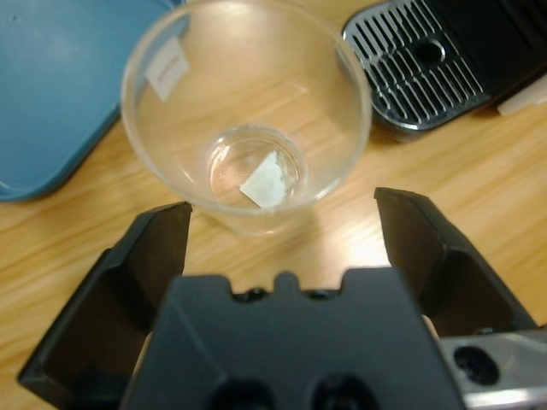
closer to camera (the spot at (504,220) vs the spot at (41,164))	the spot at (41,164)
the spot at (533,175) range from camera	17.4 cm
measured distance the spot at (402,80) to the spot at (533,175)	12.0 cm
